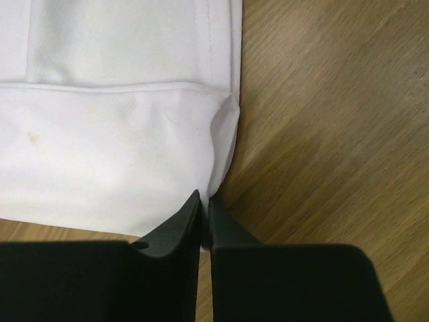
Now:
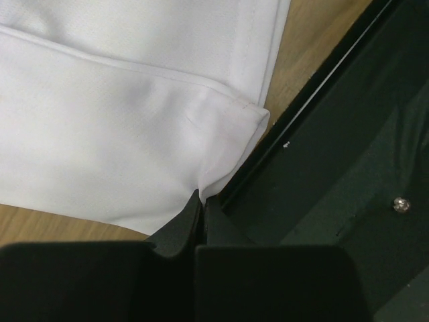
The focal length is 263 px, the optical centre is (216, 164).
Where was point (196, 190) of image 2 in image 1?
moved
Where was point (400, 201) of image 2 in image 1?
out of view
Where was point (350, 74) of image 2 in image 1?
out of view
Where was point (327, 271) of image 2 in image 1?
on the gripper
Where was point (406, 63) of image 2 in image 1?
out of view
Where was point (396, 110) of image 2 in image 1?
out of view
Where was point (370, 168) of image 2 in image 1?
out of view
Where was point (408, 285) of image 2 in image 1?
out of view
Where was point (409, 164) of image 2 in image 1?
out of view
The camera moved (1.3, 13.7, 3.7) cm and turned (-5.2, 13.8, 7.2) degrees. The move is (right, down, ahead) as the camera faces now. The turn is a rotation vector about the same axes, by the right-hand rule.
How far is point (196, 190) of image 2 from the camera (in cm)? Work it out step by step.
Match in image 1: it moved, so can't triangulate
Depth by eye ≈ 14.6 cm
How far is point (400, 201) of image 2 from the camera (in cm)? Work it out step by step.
Match in image 1: out of view, so can't triangulate
Depth by eye ≈ 15.2 cm
